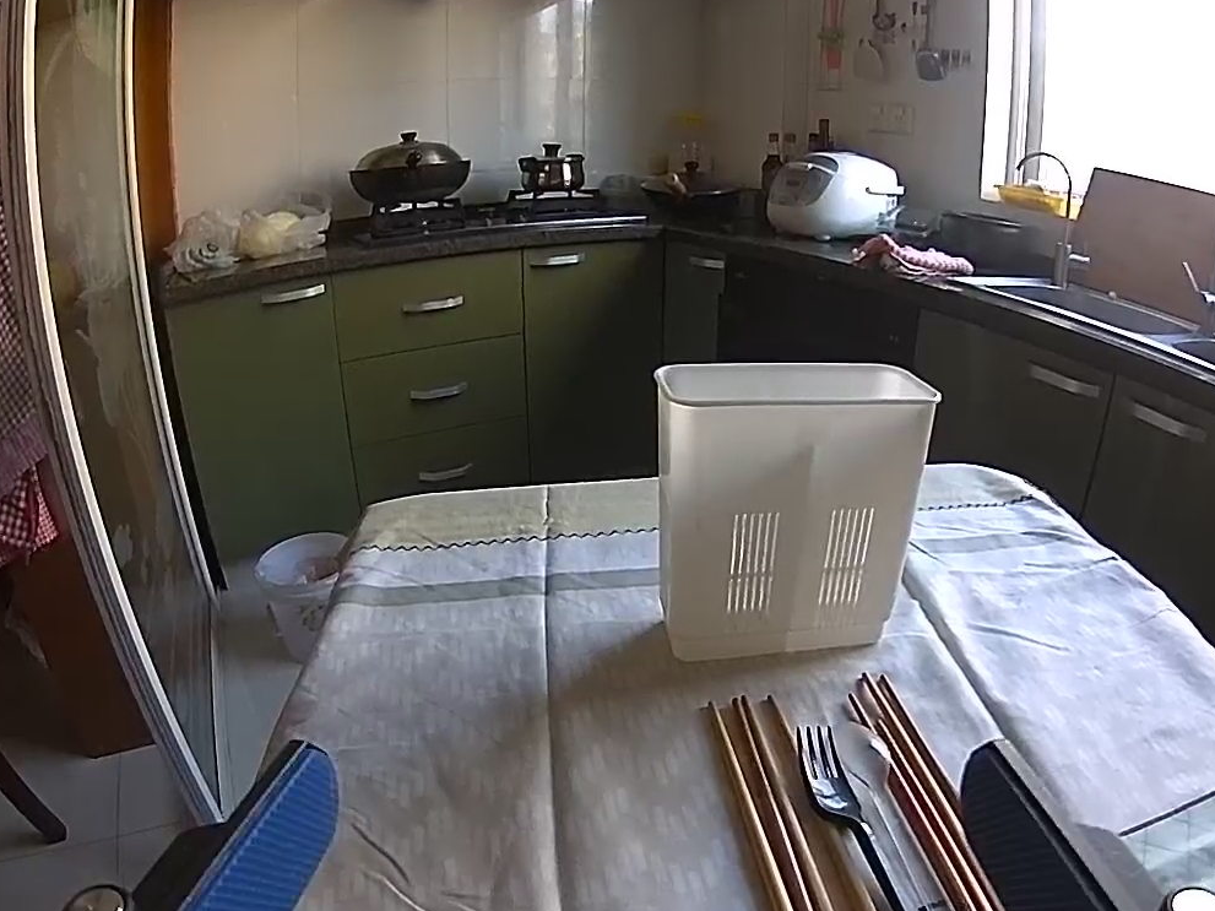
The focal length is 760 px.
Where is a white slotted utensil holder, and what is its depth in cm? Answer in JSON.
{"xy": [793, 510], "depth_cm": 38.2}
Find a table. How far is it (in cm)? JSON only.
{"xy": [432, 841], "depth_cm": 31.1}
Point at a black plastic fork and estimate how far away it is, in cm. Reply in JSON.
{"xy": [896, 903], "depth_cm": 27.8}
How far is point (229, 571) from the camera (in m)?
1.711
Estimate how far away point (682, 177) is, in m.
1.979
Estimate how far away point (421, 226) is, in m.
1.743
